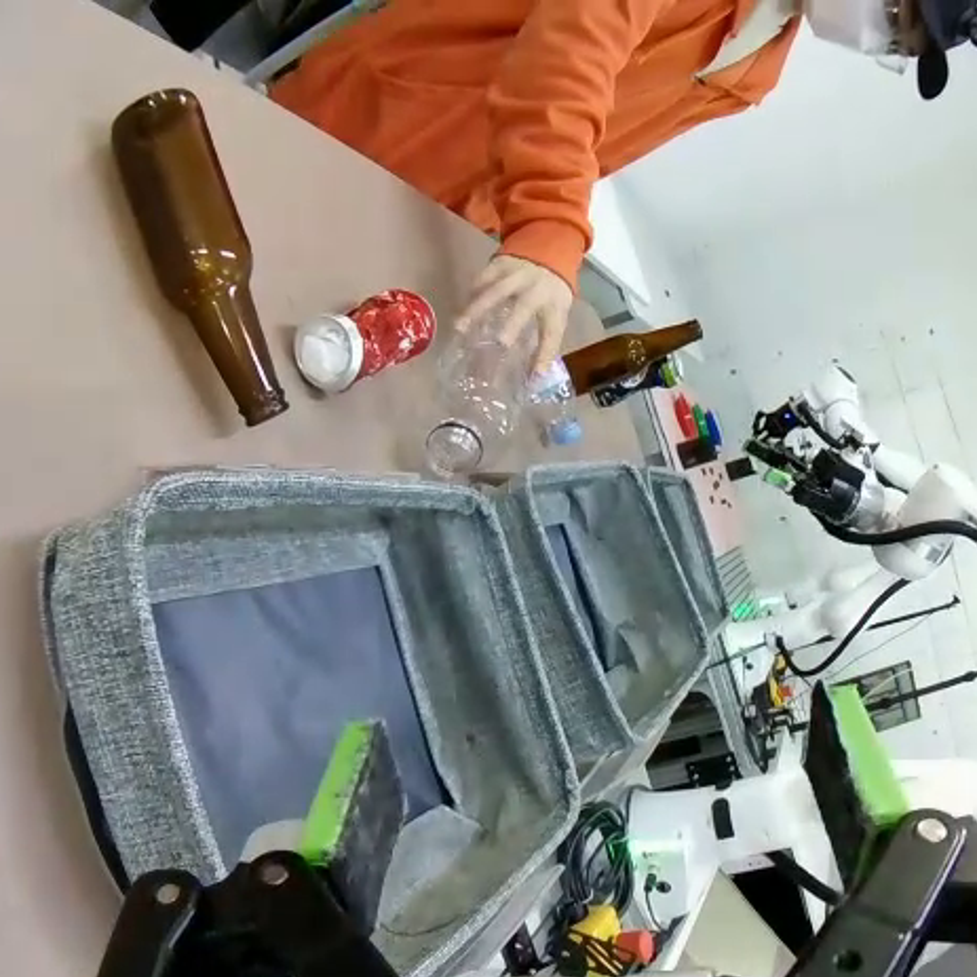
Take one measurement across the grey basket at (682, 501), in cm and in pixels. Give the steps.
Actual size ≈ 24.9 cm
Edges: (663, 468), (724, 623)
Apparent size = √((724 - 663)² + (623 - 468)²) = 167 px
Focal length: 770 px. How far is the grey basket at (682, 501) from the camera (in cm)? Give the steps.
Distance from the camera = focal length × actual size / apparent size = 770 × 24.9 / 167 = 114.8 cm
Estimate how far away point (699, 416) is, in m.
2.55
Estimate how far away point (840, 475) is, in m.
1.06
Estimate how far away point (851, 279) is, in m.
3.40
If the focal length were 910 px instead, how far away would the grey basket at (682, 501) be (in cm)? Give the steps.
Distance from the camera = focal length × actual size / apparent size = 910 × 24.9 / 167 = 135.7 cm
